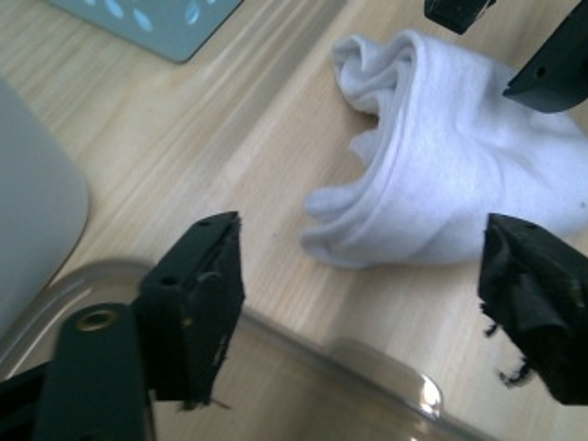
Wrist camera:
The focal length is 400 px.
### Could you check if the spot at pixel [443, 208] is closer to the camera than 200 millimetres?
Yes.

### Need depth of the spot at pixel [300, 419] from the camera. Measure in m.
The camera is 0.134 metres from the spot at pixel [300, 419].

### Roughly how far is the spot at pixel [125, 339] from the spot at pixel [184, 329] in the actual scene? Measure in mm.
9 millimetres

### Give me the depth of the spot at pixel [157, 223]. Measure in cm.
Estimated at 16.2 centimetres.

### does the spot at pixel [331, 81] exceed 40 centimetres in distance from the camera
No.

